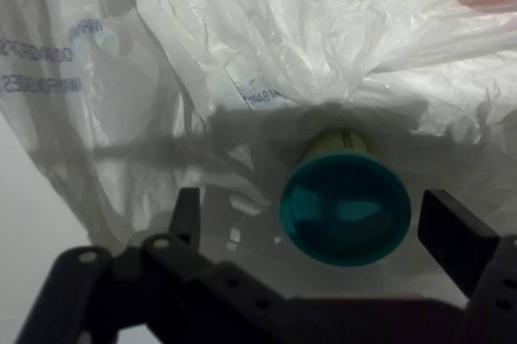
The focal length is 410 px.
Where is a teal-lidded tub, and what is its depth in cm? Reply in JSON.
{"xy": [346, 208], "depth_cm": 17.0}
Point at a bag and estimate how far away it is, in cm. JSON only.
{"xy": [265, 49], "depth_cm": 19.9}
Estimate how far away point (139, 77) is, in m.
0.174
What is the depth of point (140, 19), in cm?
19.3
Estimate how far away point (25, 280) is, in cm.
31.0
